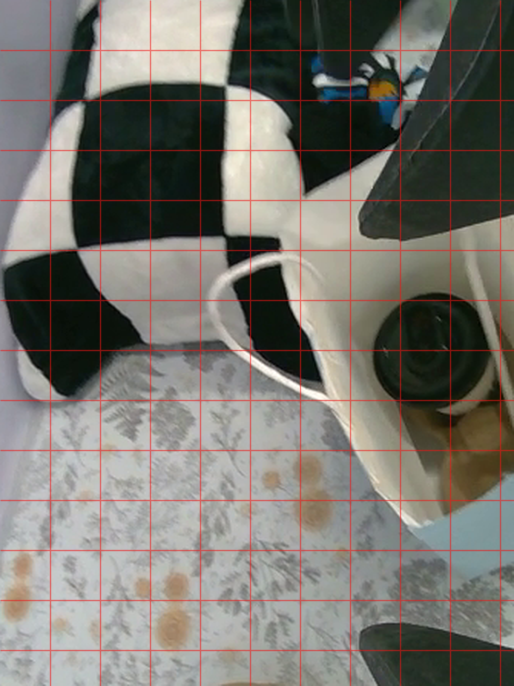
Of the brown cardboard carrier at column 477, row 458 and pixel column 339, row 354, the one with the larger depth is the brown cardboard carrier at column 477, row 458.
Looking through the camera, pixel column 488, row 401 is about 21.4 inches away.
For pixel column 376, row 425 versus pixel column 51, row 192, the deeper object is pixel column 51, row 192.
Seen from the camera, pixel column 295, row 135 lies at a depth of 26.3 inches.
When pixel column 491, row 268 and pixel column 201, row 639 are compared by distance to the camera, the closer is pixel column 491, row 268.
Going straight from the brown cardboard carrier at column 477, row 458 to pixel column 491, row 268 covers 7.0 inches.
